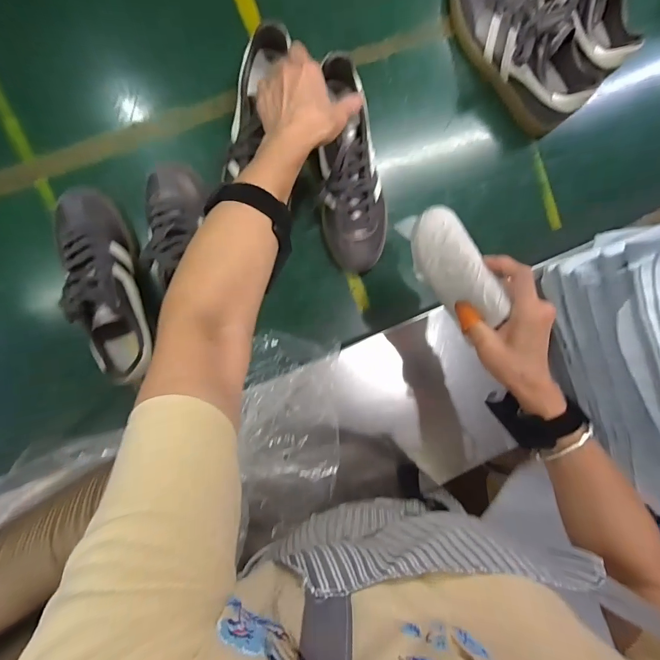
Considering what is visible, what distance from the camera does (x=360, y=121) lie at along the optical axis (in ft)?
1.524

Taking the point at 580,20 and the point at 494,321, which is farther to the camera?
the point at 580,20

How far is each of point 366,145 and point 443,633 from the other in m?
0.495

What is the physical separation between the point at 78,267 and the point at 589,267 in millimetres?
648

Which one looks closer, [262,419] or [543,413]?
[543,413]

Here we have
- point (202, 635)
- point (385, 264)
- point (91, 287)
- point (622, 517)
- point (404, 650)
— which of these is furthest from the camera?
point (385, 264)

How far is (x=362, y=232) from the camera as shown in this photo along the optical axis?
1.647 feet

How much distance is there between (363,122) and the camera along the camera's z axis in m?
0.464

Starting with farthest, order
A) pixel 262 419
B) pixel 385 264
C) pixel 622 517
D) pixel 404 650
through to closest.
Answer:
pixel 385 264 → pixel 262 419 → pixel 622 517 → pixel 404 650

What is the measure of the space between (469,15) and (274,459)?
2.259ft

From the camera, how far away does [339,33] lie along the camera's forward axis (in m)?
0.529

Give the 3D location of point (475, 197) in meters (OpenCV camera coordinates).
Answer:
(0.224, -0.204, 0.561)

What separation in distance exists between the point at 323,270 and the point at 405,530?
35.7 centimetres

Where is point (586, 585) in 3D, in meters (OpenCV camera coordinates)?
(0.194, 0.194, 0.277)

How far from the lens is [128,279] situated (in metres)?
0.462

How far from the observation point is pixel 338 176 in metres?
0.459

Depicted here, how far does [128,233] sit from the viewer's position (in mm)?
493

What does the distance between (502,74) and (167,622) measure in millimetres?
698

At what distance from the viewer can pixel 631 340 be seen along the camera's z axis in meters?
0.454

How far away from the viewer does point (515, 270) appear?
34.8 centimetres

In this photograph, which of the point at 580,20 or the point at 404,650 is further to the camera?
the point at 580,20

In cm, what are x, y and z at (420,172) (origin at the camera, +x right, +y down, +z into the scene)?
(13.6, -23.8, 55.2)

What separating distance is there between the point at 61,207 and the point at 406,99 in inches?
19.50
